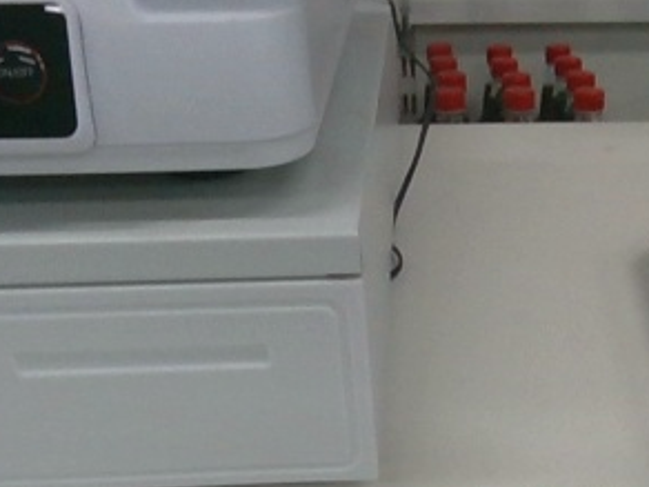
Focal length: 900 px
camera depth of the spot at pixel (607, 3) (inches) = 44.2
Euclidean the spot at pixel (601, 412)–the spot at pixel (490, 479) (inches) = 2.6
distance camera to the spot at pixel (74, 390) (inches) = 12.3
farther from camera (the spot at pixel (458, 81) vs the spot at pixel (490, 479)) = spot at pixel (458, 81)
